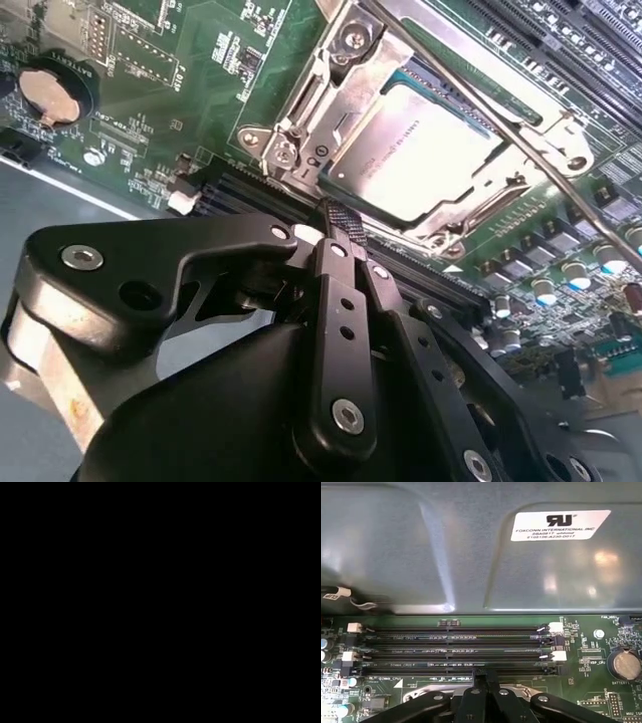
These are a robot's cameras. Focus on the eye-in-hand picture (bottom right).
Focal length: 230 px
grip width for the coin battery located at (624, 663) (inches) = 1
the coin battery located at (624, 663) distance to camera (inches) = 7
